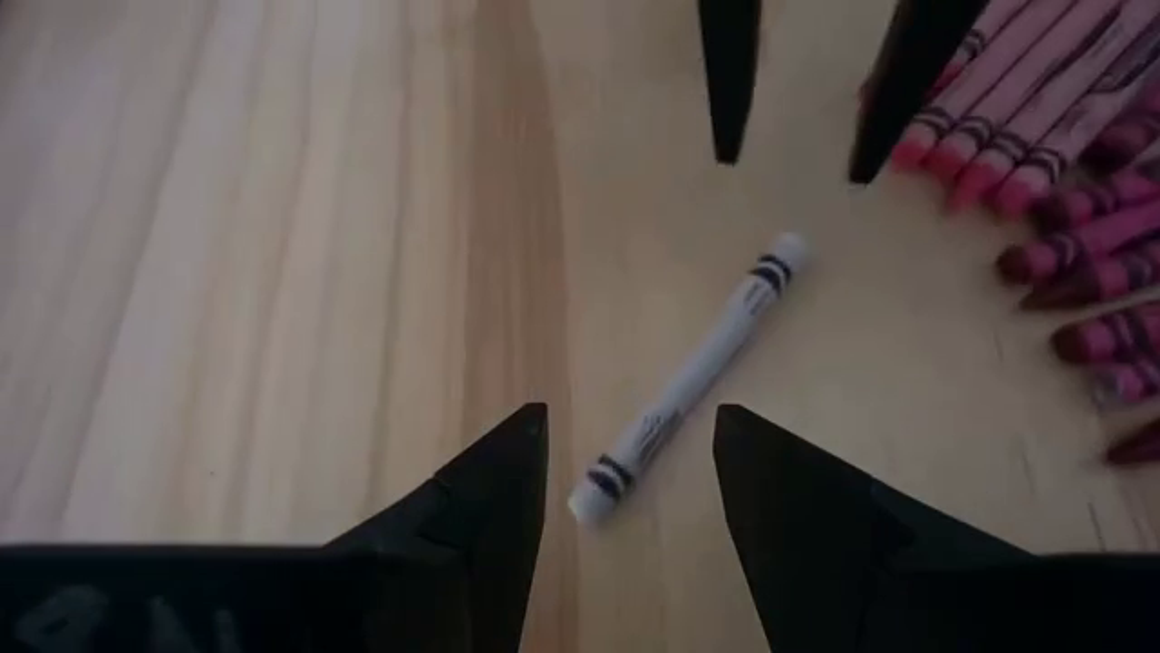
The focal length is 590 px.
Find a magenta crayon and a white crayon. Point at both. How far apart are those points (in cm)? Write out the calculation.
Magenta crayon: pixel (1028, 91), depth ≈ 14.1 cm
White crayon: pixel (606, 483), depth ≈ 13.0 cm
Gap in the image plane ≈ 13.8 cm
Depth gap = 14.1 - 13.0 = 1.1 cm
Straight-line distance = sqrt(gap in the image plane^2 + depth gap^2) = sqrt(13.8^2 + 1.1^2) = 13.8 cm
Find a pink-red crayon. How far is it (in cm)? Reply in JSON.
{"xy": [1113, 336], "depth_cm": 11.7}
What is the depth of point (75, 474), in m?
0.162
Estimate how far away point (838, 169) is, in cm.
15.1
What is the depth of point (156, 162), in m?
0.208
